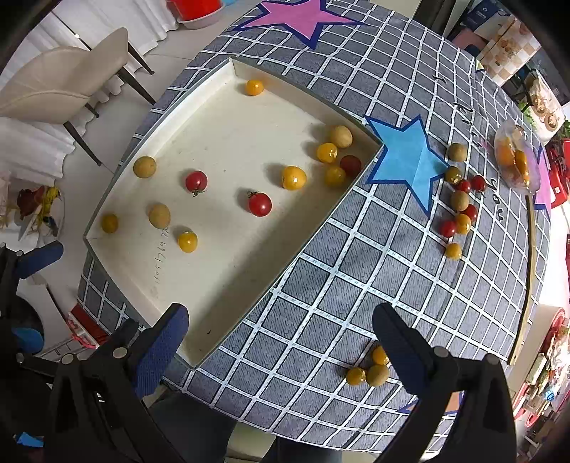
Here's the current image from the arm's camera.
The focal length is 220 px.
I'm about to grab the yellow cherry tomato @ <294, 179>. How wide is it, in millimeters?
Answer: about 22mm
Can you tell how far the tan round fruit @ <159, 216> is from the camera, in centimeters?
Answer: about 19.7cm
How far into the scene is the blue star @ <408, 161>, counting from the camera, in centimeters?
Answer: about 20.8cm
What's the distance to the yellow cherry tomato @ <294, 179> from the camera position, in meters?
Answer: about 0.193m
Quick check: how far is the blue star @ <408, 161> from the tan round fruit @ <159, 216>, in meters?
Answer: about 0.278m
